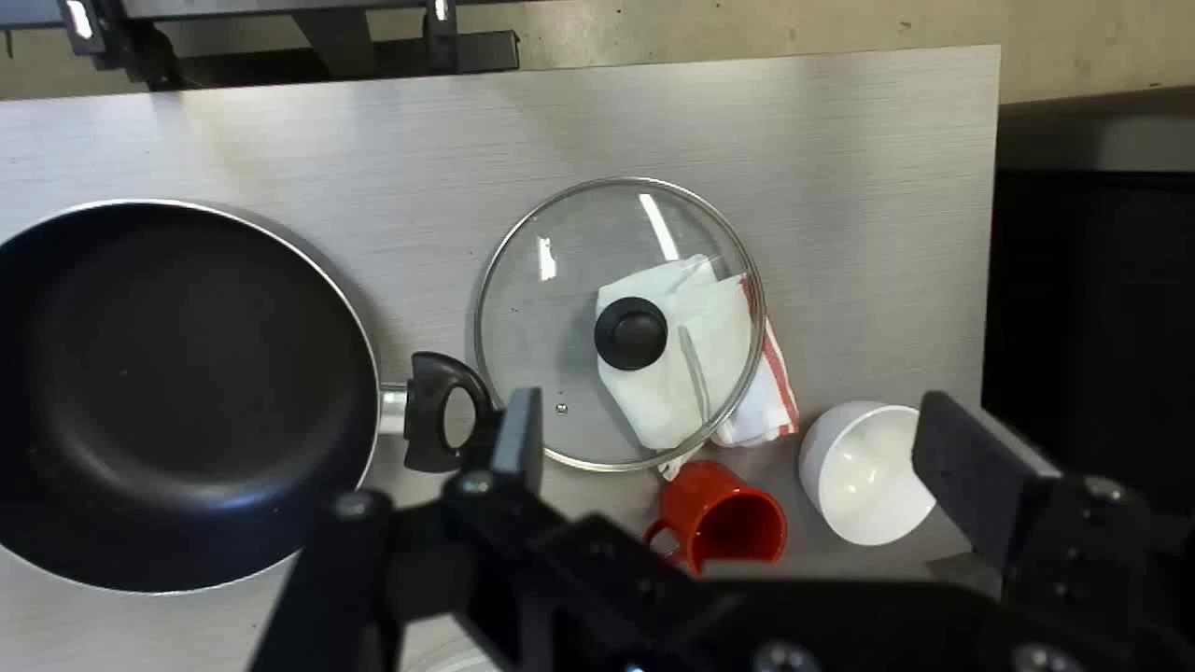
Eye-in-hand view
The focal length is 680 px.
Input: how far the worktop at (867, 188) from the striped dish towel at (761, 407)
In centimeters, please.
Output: 22.1 cm
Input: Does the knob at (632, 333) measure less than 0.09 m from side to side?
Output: Yes
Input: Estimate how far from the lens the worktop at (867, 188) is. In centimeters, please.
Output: 61.7 cm
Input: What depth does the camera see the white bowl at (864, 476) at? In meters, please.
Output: 0.644 m
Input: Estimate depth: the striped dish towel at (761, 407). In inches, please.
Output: 23.7 in
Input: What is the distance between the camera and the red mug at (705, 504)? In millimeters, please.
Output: 561 mm
